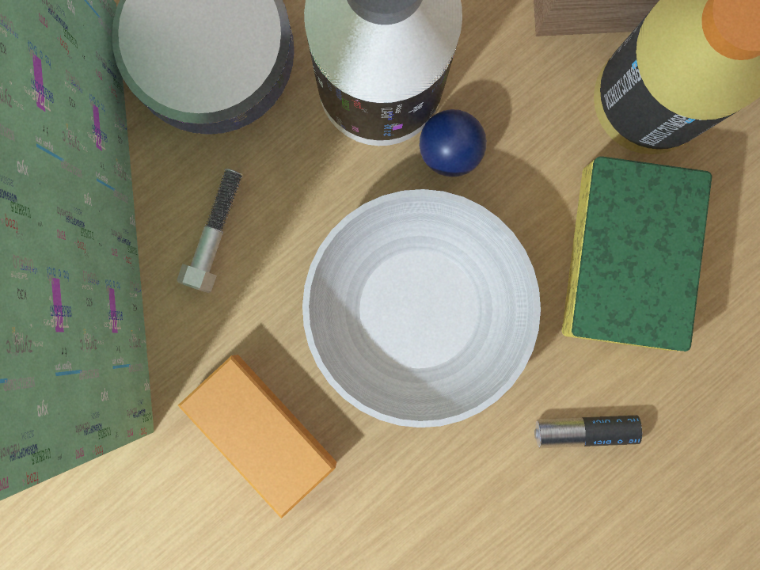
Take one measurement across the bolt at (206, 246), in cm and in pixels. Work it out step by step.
Physical size ≈ 6.1 cm
Edges: (193, 287), (232, 170)
Size in the image = √((232 − 193)² + (287 − 170)²) = 123 px
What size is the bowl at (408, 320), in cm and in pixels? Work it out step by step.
Physical size ≈ 11.1 cm
Edges: (337, 392), (505, 224)
Size in the image = √((505 − 337)² + (392 − 224)²) = 238 px
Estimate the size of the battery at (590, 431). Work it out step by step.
Physical size ≈ 5.2 cm
Edges: (534, 434), (641, 429)
Size in the image = √((641 − 534)² + (434 − 429)²) = 107 px
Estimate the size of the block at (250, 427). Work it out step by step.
Physical size ≈ 7.2 cm
Edges: (206, 379), (309, 491)
Size in the image = √((309 − 206)² + (491 − 379)²) = 152 px
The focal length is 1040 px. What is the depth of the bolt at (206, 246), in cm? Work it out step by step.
Depth = focal length × physical size ÷ size in the image = 1040 × 6.1 ÷ 123 = 51.6 cm
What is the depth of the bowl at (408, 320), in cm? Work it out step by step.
Depth = focal length × physical size ÷ size in the image = 1040 × 11.1 ÷ 238 = 48.5 cm
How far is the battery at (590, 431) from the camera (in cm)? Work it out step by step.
Depth = focal length × physical size ÷ size in the image = 1040 × 5.2 ÷ 107 = 50.5 cm
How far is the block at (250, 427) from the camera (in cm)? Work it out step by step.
Depth = focal length × physical size ÷ size in the image = 1040 × 7.2 ÷ 152 = 49.3 cm
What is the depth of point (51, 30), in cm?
40.6
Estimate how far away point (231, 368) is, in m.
0.494
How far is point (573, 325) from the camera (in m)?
0.493
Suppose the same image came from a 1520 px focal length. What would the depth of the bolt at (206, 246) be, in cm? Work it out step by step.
Depth = focal length × physical size ÷ size in the image = 1520 × 6.1 ÷ 123 = 75.4 cm
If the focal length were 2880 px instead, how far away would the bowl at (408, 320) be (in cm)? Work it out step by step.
Depth = focal length × physical size ÷ size in the image = 2880 × 11.1 ÷ 238 = 134.3 cm
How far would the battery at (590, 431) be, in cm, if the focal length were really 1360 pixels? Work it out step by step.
Depth = focal length × physical size ÷ size in the image = 1360 × 5.2 ÷ 107 = 66.1 cm
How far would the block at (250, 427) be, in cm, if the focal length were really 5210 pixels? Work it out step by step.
Depth = focal length × physical size ÷ size in the image = 5210 × 7.2 ÷ 152 = 246.8 cm
